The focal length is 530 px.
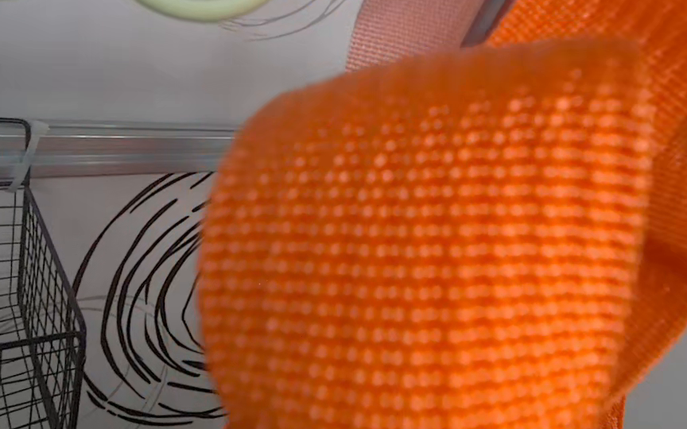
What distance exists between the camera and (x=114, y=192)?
0.469 meters

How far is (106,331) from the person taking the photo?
534 millimetres

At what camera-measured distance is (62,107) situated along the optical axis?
1.353 ft

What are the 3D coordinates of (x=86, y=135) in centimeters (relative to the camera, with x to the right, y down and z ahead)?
(-17.4, -5.4, 40.0)

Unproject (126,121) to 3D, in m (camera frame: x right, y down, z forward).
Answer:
(-0.164, -0.070, 0.438)

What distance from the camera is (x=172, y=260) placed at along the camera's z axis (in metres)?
0.535

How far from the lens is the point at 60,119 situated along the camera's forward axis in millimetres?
414

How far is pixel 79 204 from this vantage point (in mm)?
459

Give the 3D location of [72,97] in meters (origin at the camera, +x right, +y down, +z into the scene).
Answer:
(-0.190, -0.082, 0.412)

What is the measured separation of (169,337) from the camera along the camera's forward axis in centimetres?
57.6

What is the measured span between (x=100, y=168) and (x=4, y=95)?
0.072 metres

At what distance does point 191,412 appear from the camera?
0.636 m

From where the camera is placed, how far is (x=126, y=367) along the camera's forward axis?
56.5cm

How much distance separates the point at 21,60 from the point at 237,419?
15.59 inches
